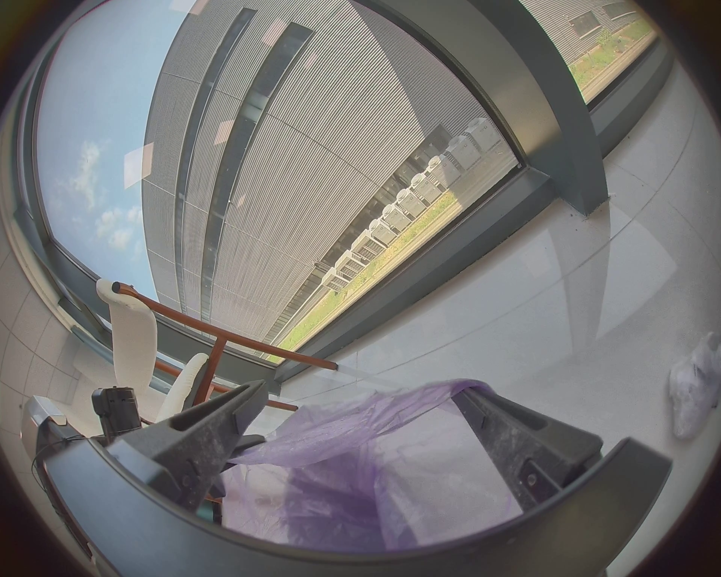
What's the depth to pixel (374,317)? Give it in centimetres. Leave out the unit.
53.5
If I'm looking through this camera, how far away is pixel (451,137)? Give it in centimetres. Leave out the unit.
28.5
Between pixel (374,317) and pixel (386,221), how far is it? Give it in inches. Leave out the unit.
10.1
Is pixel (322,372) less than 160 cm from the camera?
yes
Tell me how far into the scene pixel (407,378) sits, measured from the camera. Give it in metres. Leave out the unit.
0.396
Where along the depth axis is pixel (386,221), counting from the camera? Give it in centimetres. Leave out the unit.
43.4
